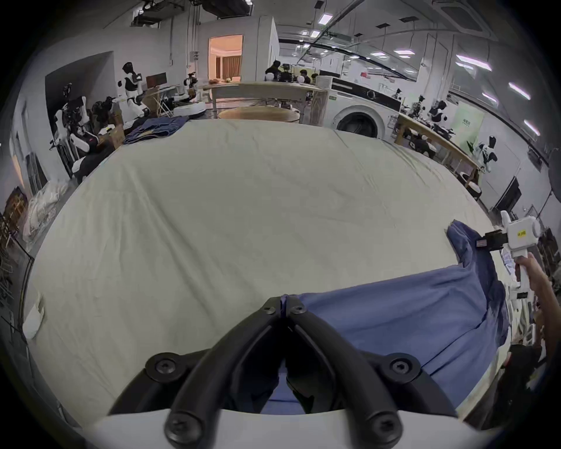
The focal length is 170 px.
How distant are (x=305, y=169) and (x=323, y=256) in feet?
0.771

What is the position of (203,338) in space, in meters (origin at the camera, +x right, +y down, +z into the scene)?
(-0.086, 0.126, 0.144)

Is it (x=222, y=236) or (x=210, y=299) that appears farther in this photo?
(x=222, y=236)

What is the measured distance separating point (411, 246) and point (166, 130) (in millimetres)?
851

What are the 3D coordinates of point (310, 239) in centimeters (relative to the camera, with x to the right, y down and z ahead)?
(4.5, 2.2, 25.1)

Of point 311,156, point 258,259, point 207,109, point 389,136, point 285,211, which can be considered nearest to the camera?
point 258,259

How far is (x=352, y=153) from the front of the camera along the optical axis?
50.6cm

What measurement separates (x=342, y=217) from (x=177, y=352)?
322 millimetres

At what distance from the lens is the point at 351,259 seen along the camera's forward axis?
0.234 meters

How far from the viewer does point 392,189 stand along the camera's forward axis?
1.264 feet

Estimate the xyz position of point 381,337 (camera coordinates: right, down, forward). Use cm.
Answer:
(10.5, 11.7, 12.6)

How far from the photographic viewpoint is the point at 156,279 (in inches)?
6.90

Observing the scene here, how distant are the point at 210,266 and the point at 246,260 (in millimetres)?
49

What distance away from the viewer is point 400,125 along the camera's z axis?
97.5cm

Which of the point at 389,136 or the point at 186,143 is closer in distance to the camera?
the point at 186,143

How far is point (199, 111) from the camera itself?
2.605 metres

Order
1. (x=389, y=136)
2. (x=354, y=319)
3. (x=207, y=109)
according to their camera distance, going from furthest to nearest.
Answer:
(x=207, y=109)
(x=389, y=136)
(x=354, y=319)

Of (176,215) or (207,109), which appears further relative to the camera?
(207,109)

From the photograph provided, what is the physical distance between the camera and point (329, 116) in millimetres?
984

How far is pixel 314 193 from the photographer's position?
1.073ft

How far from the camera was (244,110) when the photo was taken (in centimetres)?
133.9

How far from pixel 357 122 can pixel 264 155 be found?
1038mm

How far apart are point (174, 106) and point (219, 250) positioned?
154.88 inches
